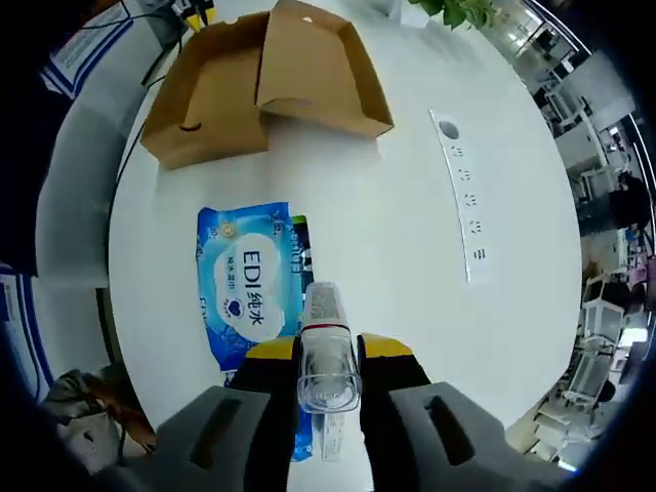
Question: Quick one: depth of the box at x=261, y=77?
Answer: Roughly 177 mm.

Question: The blue wipes pack at x=249, y=289 — depth?
Answer: Roughly 199 mm.

Question: What's the z-distance of pixel x=203, y=142 from the camera?
Answer: Roughly 204 mm.

